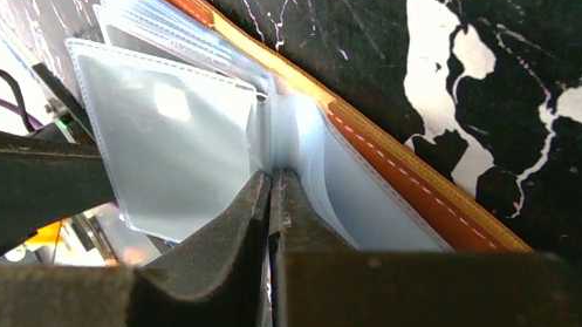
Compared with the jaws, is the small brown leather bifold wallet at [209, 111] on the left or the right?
Left

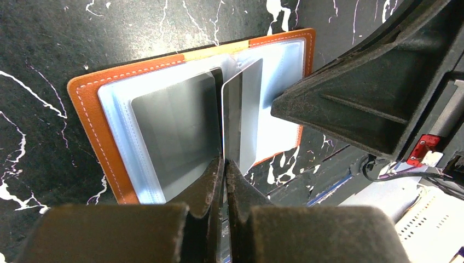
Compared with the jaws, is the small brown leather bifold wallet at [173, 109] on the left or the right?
Left

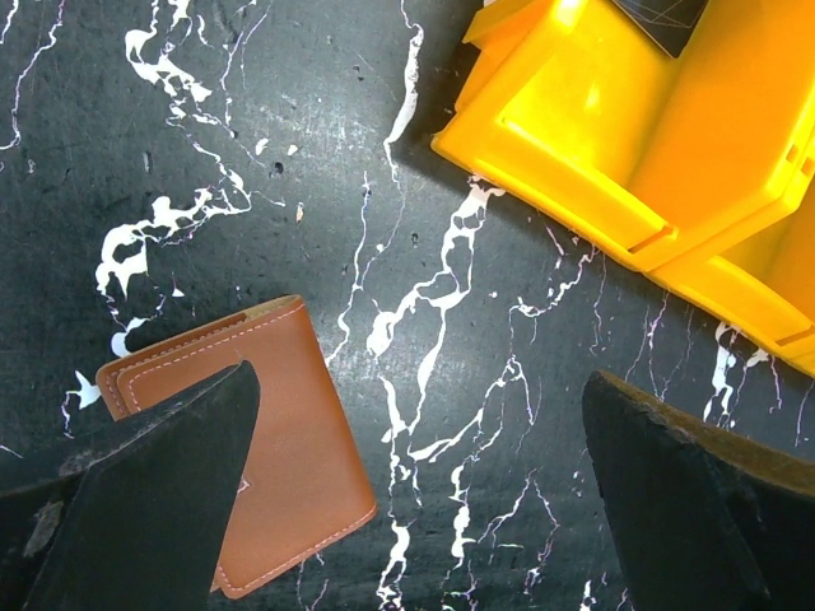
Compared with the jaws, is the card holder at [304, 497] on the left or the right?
Left

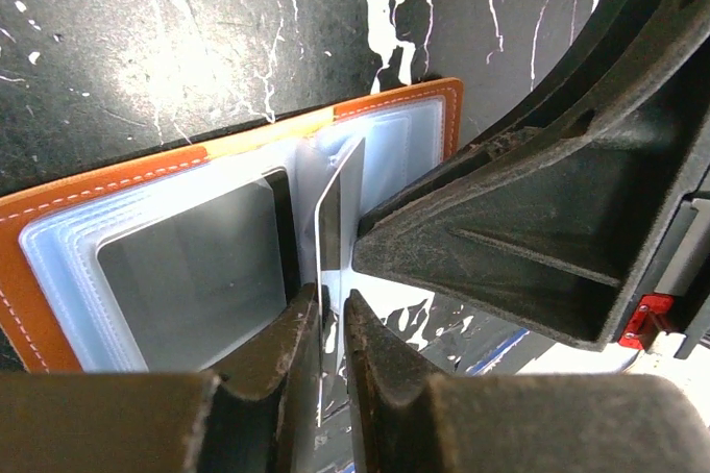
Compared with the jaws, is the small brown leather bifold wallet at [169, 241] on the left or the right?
Left

